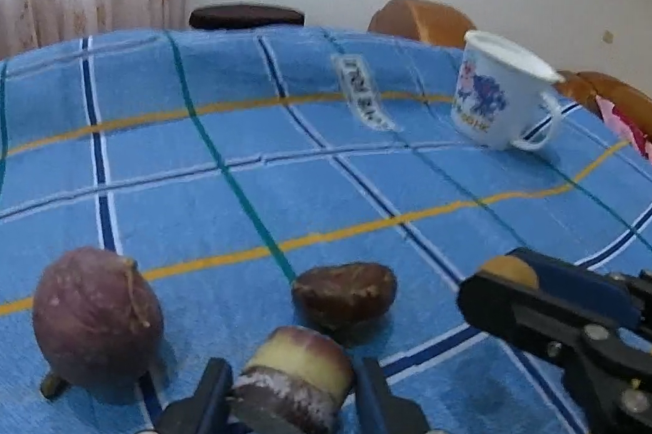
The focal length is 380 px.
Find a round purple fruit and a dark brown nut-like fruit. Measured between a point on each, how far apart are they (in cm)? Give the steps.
Round purple fruit: at (97, 316), depth ~ 10.2 cm
Dark brown nut-like fruit: at (344, 295), depth ~ 14.0 cm
Gap across the image ~ 7.7 cm
Depth gap = 14.0 - 10.2 = 3.8 cm
Distance = sqrt(gap across the image**2 + depth gap**2) = sqrt(7.7**2 + 3.8**2) = 8.6 cm
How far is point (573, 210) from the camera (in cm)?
26.5
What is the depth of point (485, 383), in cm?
14.5
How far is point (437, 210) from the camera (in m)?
0.225
